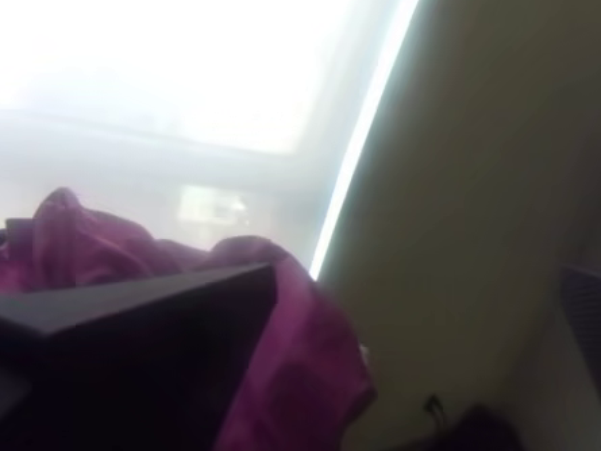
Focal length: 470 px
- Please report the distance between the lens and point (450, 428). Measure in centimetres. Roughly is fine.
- 155 centimeters
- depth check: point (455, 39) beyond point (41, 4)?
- yes
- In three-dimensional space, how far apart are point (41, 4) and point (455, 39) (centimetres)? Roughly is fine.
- 70 centimeters
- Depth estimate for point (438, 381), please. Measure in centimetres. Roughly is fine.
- 134 centimeters
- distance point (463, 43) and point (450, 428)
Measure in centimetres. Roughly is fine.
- 137 centimeters
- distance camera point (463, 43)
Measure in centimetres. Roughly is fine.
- 77 centimeters
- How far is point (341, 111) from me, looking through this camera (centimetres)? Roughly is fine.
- 76 centimeters
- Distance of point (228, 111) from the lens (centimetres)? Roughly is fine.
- 68 centimeters
